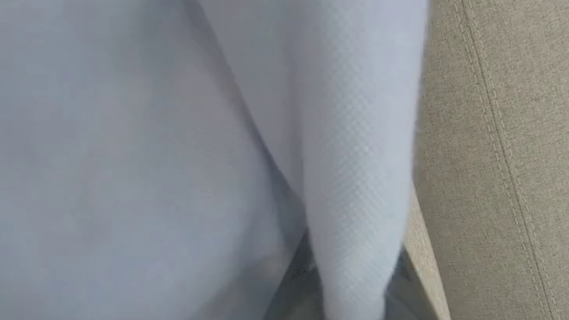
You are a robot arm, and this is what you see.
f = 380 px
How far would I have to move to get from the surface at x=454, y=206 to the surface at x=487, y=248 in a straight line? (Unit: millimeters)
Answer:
36 millimeters
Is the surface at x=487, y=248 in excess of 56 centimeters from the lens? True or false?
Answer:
false
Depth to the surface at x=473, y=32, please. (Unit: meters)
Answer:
Roughly 0.230 meters from the viewpoint.
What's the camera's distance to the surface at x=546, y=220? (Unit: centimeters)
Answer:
Maybe 22.6 centimeters.
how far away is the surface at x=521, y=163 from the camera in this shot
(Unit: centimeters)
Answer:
The depth is 22.7 centimeters.
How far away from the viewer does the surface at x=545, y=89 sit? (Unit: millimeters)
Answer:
Maybe 227 millimeters.
